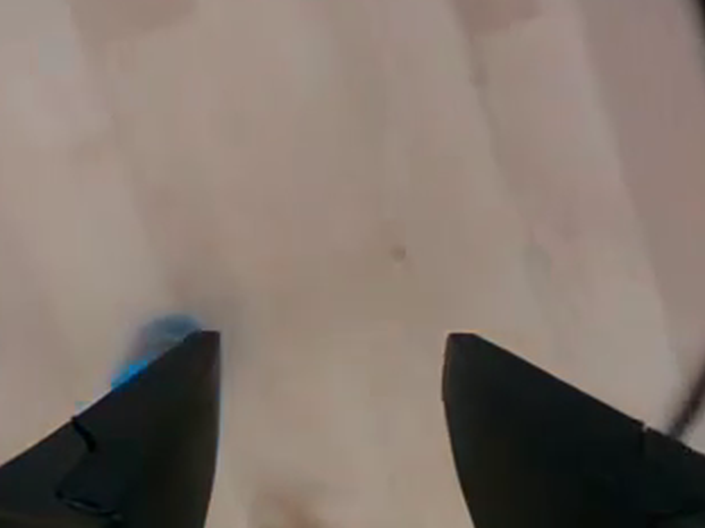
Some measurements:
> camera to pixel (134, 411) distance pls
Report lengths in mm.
That's 75 mm.
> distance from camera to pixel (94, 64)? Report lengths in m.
Around 0.268 m.
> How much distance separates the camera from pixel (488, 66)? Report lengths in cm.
That's 29.2 cm.
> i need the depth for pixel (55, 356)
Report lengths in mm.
I'd say 280 mm.
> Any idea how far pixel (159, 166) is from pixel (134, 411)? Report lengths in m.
I'd say 0.215 m.
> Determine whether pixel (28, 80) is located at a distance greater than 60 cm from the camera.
no
